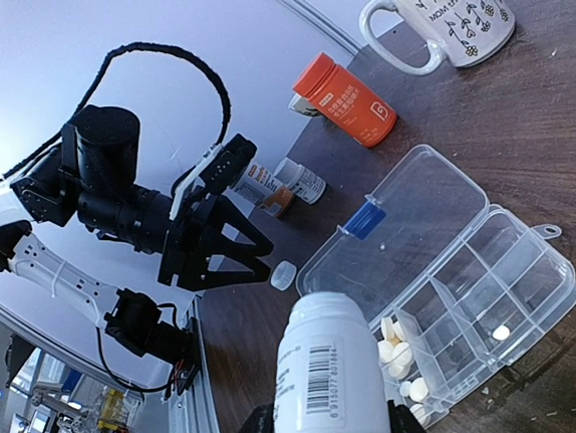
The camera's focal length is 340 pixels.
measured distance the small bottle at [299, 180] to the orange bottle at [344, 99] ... 0.113m.
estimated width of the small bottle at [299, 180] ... 0.032m.
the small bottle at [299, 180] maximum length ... 0.062m.
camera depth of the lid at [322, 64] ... 0.303m.
